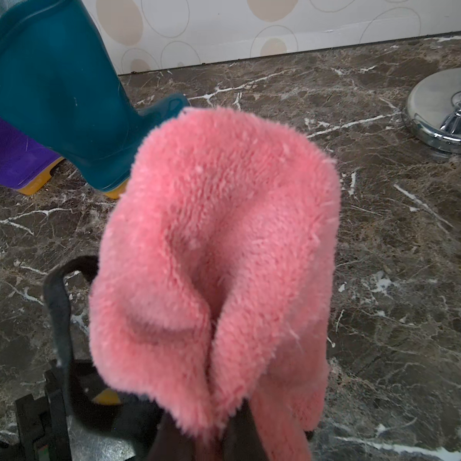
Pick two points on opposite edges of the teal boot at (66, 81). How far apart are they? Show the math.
True size ≈ 15.0 cm
Edges: (26, 134), (100, 37)
Size in pixels = √((100 - 26)² + (134 - 37)²) = 122 px
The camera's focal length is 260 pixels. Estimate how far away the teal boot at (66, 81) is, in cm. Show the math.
Distance from the camera = focal length × true size / size in pixels = 260 × 15.0 / 122 = 32.0 cm
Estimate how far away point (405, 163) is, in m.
0.38
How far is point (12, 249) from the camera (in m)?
0.50
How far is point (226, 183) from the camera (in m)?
0.07
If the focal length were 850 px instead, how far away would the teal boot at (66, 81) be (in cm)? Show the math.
Distance from the camera = focal length × true size / size in pixels = 850 × 15.0 / 122 = 104.5 cm
